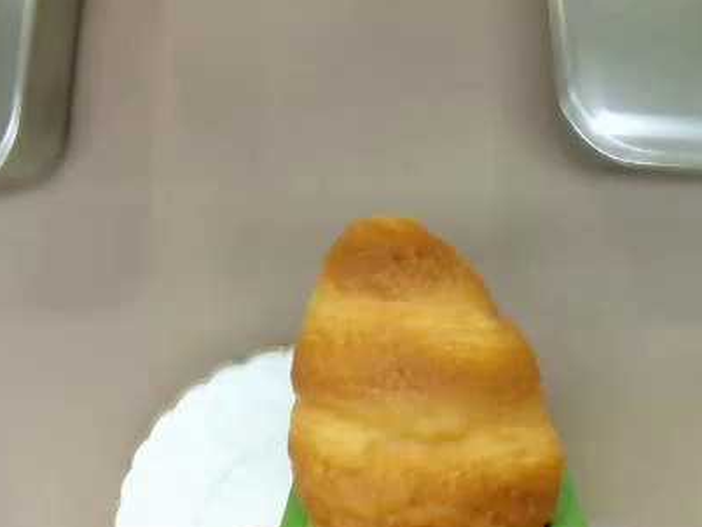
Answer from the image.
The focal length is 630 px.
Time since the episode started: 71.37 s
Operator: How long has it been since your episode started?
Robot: 71.37 s
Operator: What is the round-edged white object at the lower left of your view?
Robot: It is a white plate with a scalloped edge.
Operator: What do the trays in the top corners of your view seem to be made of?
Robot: Shiny metal
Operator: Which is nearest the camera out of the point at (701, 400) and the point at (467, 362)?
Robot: The point at (467, 362).
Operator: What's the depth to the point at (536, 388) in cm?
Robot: 11.3 cm.
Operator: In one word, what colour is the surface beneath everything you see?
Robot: Brown
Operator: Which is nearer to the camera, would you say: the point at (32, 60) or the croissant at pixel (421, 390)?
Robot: The croissant at pixel (421, 390).
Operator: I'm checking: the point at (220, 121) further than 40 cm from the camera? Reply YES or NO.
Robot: NO.
